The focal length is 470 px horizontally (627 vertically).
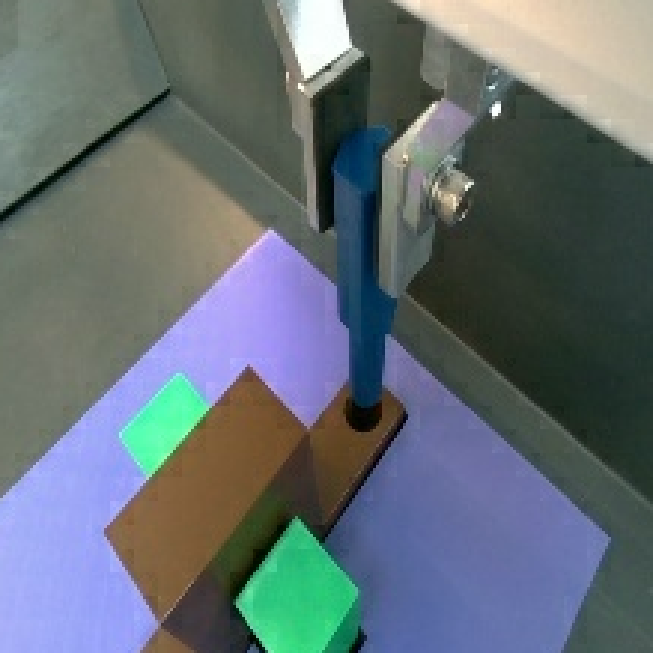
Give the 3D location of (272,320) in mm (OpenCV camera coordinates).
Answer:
(-31, -3, 271)

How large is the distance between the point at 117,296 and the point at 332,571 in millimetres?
268

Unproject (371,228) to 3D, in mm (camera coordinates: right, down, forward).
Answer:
(13, -22, 136)

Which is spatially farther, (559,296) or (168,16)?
(168,16)

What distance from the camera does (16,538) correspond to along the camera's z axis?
22.3 cm

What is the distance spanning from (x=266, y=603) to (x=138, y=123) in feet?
1.313

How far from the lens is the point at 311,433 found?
22.7cm

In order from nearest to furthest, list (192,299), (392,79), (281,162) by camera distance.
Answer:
(392,79) → (192,299) → (281,162)

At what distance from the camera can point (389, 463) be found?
228mm

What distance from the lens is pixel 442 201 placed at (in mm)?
109

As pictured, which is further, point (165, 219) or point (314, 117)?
point (165, 219)

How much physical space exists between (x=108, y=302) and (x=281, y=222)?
0.458 feet

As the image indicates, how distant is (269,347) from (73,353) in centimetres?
16.5

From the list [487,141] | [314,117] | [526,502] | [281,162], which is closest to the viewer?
[314,117]

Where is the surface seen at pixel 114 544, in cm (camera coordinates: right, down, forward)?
(-6.3, 4.8, 13.8)

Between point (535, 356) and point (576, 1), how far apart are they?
25.0 cm

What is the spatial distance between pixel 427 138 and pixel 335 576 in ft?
0.354

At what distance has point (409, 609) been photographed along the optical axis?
19.8 cm

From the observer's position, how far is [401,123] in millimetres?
293

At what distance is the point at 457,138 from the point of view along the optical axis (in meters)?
0.107

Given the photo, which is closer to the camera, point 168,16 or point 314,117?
point 314,117

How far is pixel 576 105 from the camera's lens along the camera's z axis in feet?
0.215

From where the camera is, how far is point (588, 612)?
0.789 ft
